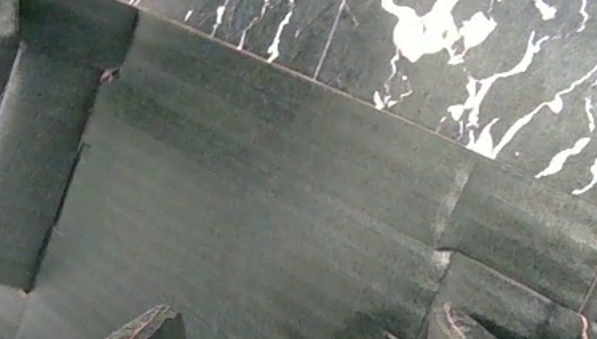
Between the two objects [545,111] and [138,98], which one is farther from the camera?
[138,98]

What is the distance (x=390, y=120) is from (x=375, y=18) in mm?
26

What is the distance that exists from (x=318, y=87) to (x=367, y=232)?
4.1 centimetres

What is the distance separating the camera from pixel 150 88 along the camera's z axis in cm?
21.8

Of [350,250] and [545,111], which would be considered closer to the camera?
[545,111]

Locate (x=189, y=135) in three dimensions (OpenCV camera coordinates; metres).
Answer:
(-0.032, -0.010, 0.206)

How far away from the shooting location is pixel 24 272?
0.237 meters

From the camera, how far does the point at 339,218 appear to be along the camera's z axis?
0.566 ft

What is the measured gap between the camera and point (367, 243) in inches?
6.56

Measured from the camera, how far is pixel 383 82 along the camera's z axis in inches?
6.69

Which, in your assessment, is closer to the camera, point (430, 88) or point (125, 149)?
point (430, 88)

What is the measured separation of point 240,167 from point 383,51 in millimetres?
51

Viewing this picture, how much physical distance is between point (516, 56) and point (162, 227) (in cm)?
11.3

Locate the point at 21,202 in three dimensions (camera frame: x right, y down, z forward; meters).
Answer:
(-0.089, 0.011, 0.227)

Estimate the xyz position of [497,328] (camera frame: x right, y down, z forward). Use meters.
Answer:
(0.043, 0.034, 0.145)

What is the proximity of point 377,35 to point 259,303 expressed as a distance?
0.075 m

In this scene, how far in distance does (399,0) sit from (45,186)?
0.130m

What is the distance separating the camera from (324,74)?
0.592 ft

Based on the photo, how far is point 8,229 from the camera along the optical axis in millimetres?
228

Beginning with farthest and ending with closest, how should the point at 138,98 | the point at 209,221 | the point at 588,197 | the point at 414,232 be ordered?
the point at 138,98 > the point at 209,221 > the point at 414,232 > the point at 588,197

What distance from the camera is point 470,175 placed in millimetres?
154

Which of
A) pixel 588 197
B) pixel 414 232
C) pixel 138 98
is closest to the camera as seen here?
pixel 588 197

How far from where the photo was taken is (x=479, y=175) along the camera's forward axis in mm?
152
